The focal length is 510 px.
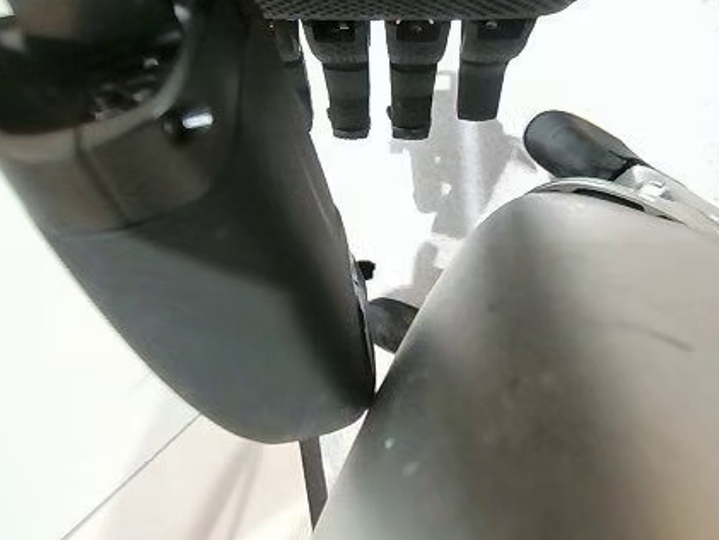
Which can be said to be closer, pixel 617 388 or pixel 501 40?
pixel 617 388

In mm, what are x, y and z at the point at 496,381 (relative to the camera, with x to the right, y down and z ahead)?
(20, 16, 75)

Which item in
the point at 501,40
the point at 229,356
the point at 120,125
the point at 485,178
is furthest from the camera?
the point at 485,178

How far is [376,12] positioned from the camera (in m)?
0.096

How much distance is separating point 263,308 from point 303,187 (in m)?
0.016

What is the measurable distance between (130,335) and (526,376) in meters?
0.053

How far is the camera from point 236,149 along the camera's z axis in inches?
1.99

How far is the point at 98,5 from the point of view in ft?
0.152

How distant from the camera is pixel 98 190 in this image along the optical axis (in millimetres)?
47

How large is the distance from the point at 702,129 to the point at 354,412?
67.1cm

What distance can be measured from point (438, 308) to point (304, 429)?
3.3cm

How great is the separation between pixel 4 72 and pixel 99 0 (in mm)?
11

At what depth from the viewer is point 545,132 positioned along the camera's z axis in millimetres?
611

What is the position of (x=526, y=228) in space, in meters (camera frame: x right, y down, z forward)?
(0.034, -0.009, 0.103)

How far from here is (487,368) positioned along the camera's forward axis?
7.8 centimetres

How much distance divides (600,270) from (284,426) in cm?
5.7

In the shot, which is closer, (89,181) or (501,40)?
(89,181)

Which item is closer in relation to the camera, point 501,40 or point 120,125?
point 120,125

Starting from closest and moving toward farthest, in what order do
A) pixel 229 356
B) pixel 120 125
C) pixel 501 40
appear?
pixel 120 125
pixel 229 356
pixel 501 40

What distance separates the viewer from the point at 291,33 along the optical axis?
0.140 metres

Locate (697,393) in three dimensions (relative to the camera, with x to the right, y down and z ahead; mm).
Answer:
(44, 16, 67)

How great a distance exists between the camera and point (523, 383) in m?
0.073

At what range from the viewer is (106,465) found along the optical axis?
0.435 meters
